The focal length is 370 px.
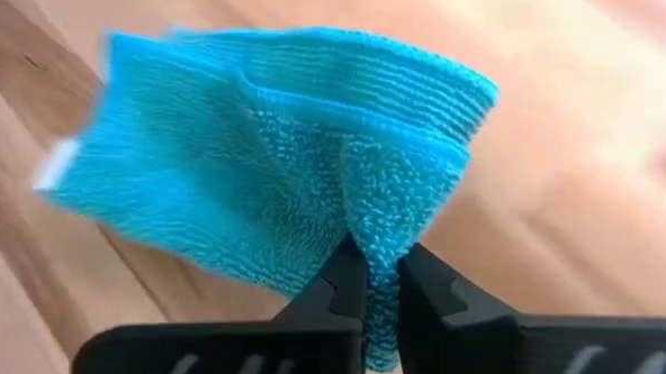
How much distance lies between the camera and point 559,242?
122 mm

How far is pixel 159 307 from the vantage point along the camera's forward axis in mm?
144

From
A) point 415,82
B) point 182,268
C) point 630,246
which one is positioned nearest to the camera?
point 415,82

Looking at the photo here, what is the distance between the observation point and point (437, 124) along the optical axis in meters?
0.095

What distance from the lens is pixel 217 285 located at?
0.463 feet

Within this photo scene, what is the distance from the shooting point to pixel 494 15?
13.8 cm

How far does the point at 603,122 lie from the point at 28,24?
0.842ft

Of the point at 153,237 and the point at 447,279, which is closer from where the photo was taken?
the point at 447,279

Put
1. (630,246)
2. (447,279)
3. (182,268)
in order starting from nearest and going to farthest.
(447,279)
(630,246)
(182,268)

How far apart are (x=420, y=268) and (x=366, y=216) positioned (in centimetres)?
2.0

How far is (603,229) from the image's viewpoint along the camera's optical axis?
12.0cm

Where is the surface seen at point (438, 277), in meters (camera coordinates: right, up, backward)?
(0.021, -0.019, -0.074)

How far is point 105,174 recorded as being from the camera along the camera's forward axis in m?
0.146

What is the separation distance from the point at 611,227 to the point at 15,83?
10.16 inches

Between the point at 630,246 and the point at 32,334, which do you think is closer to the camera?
the point at 630,246

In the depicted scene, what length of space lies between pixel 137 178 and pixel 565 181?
0.522 feet

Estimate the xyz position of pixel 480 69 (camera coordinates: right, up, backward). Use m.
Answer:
(0.056, 0.045, -0.136)

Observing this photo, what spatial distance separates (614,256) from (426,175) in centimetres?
8.1

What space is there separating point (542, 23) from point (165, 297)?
0.179m

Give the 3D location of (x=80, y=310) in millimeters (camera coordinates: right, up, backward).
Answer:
(-102, -50, -149)

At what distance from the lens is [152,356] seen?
36 mm

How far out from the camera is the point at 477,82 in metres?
0.093

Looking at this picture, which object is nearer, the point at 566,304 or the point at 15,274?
the point at 566,304
